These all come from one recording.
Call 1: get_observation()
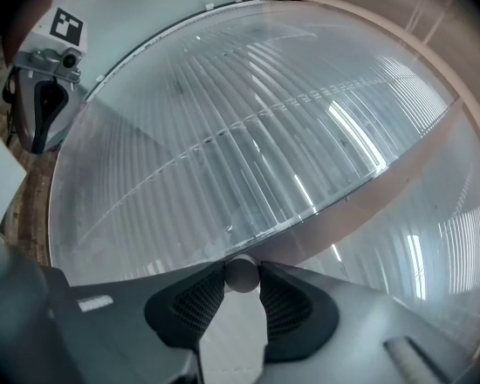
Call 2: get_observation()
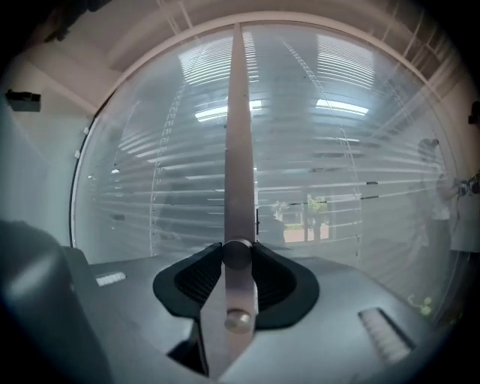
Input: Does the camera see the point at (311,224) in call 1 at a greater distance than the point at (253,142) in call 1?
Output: No.
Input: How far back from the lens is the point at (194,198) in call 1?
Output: Measured from the camera, the point at (194,198) in call 1 is 6.6 inches away.
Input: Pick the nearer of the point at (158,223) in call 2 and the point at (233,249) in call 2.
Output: Out of the point at (158,223) in call 2 and the point at (233,249) in call 2, closest to the camera is the point at (233,249) in call 2.
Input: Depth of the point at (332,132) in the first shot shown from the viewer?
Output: From where the picture was taken, the point at (332,132) in the first shot shown is about 5.7 inches away.
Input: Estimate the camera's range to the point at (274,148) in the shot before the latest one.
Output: The point at (274,148) in the shot before the latest one is at a depth of 6.2 inches.
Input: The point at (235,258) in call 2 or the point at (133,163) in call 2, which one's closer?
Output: Looking at the point at (133,163) in call 2 and the point at (235,258) in call 2, the camera sits closer to the point at (235,258) in call 2.
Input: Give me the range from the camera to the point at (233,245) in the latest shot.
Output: The distance between the lens and the point at (233,245) in the latest shot is 4.0 inches.
